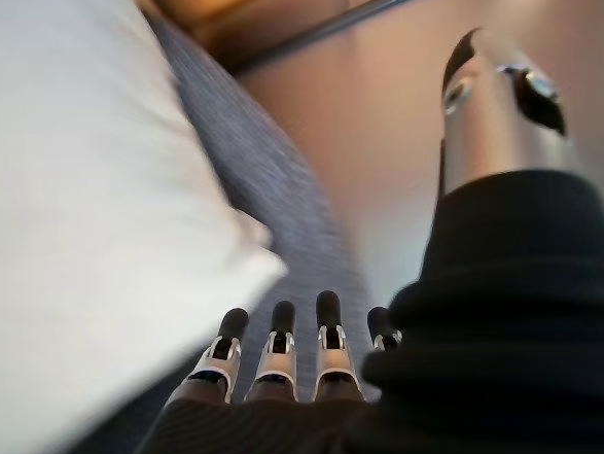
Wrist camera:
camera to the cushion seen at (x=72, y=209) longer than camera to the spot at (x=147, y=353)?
No.

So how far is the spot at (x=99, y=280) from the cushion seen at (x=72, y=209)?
2.1 inches.

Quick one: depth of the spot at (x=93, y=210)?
8.5 inches.

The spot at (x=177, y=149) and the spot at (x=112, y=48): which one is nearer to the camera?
The spot at (x=112, y=48).

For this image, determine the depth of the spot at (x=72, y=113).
7.8 inches.

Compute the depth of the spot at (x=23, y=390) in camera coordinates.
8.5 inches.

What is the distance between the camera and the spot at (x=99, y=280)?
8.9 inches.

